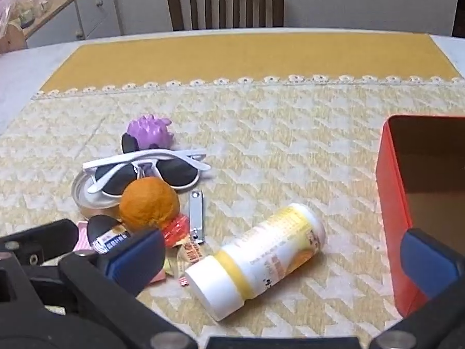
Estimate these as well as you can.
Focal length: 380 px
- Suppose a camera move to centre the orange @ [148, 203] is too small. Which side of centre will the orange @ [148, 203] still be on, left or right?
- Left.
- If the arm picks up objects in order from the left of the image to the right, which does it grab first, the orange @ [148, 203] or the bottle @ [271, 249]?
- The orange.
